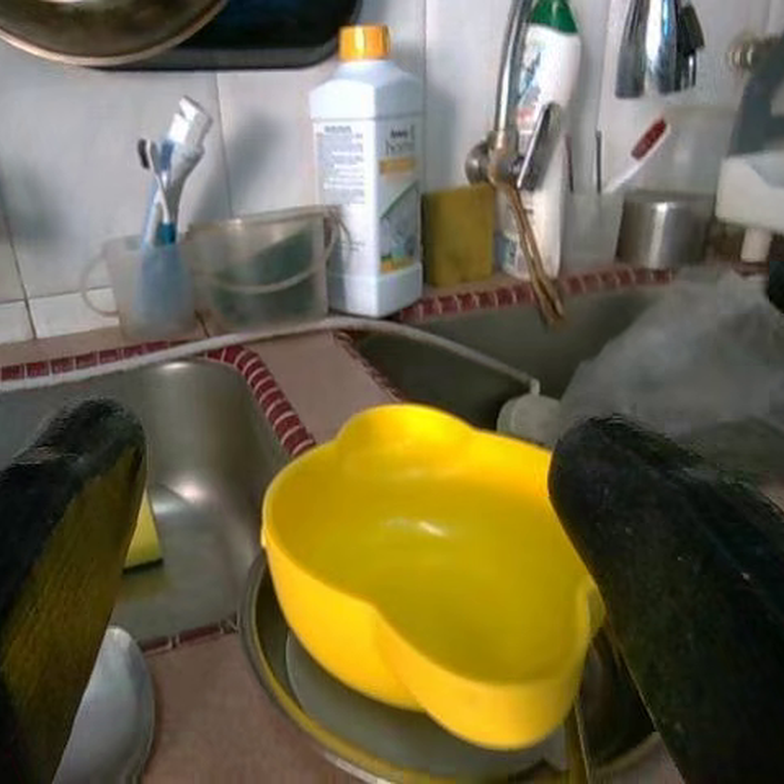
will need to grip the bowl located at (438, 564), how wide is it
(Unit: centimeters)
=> I'd say 10.1 centimeters.
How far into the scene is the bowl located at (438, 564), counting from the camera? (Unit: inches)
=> Its depth is about 9.5 inches.
